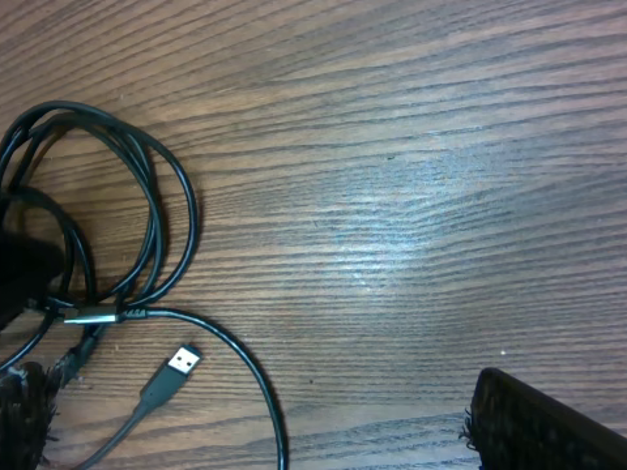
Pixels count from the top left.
(1) Going by depth from the camera, is the surface at (39, 411) the nearer one relative to the surface at (579, 148)? Answer yes or no.
Solution: Yes
(2) For this image, determine the depth of the surface at (7, 360). A rough figure will do. Write numbers in words.
Solution: Twenty-four centimetres
(3) Let me know the depth of the surface at (239, 363). A rough figure will do. Write numbers in words.
Solution: Twenty-one centimetres
(4) Depth reading at the surface at (340, 381)? A rough figure will do. Write numbers in words.
Solution: Twenty centimetres
(5) Say the depth of the surface at (365, 401). A rough figure will do. Write numbers in words.
Solution: Twenty centimetres
